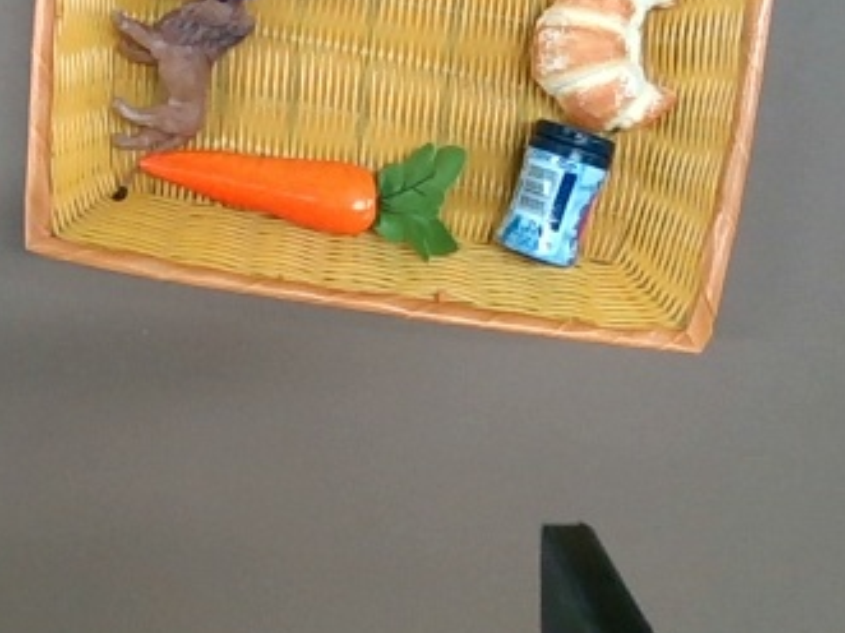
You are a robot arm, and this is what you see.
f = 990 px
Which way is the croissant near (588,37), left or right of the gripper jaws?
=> Should be right.
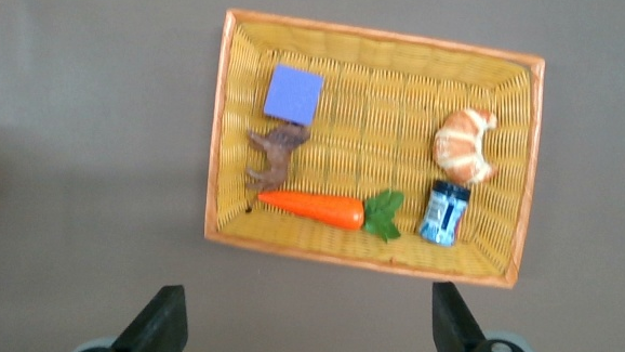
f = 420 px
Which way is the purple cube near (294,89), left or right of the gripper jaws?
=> Should be left.
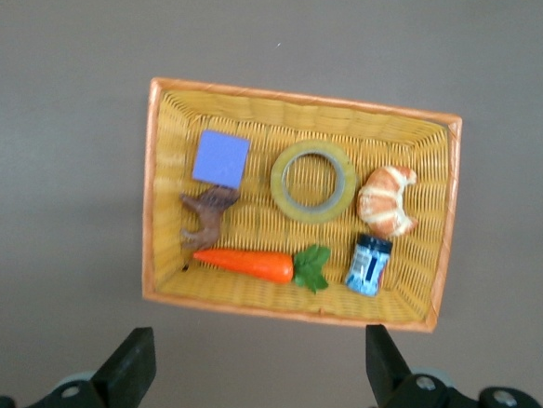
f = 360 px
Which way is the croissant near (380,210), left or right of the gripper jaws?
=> Should be right.
